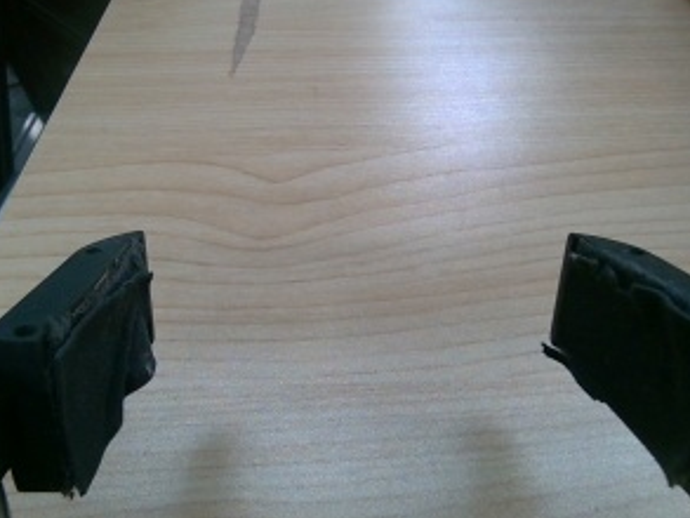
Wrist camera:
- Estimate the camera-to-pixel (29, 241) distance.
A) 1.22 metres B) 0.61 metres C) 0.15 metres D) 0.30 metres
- C
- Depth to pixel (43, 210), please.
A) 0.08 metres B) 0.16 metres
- B
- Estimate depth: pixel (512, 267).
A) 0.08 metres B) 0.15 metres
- B
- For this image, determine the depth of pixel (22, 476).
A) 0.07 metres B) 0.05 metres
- A
